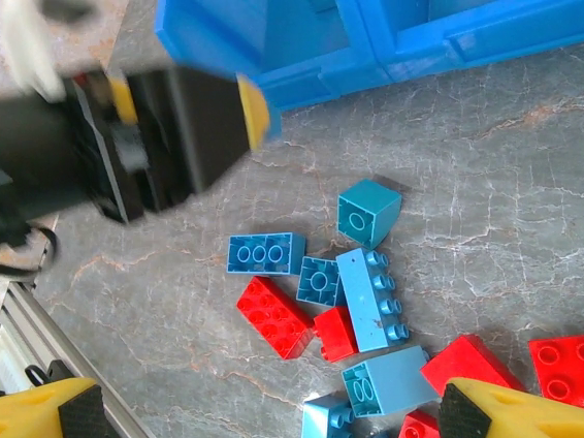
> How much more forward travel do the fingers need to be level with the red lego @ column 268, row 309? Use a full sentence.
Looking down the gripper's axis, the fingertips are behind the red lego @ column 268, row 309 by 19.1 centimeters.
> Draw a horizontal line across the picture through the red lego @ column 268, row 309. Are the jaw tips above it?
No.
